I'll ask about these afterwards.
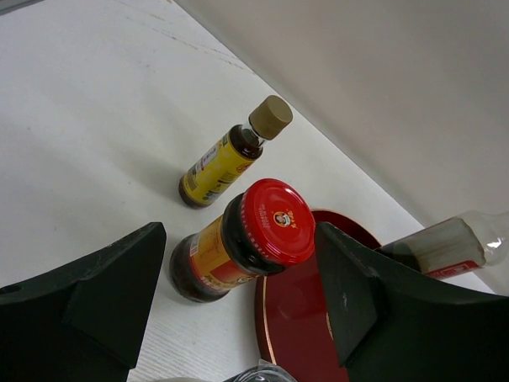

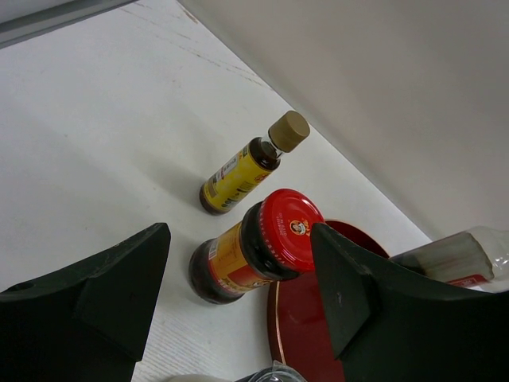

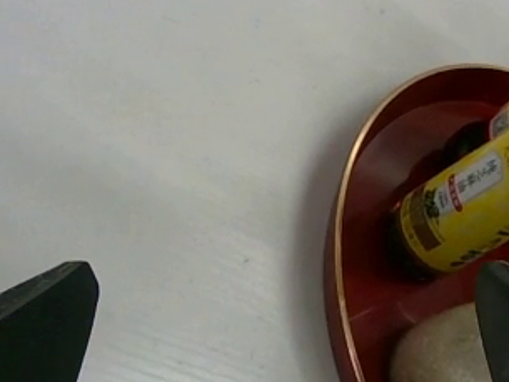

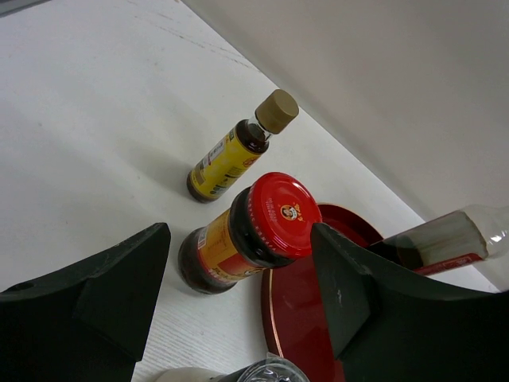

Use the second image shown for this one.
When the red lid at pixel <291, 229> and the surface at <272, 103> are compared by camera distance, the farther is the surface at <272, 103>.
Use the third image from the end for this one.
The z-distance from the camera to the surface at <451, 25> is 18 in.
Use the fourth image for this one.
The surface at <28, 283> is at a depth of 3 in.
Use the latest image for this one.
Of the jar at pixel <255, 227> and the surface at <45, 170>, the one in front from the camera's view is the jar at pixel <255, 227>.
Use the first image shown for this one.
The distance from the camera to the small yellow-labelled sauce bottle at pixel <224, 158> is 12 in.
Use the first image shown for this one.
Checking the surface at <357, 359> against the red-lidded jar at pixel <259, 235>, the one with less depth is the surface at <357, 359>.
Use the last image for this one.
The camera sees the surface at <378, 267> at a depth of 3 in.
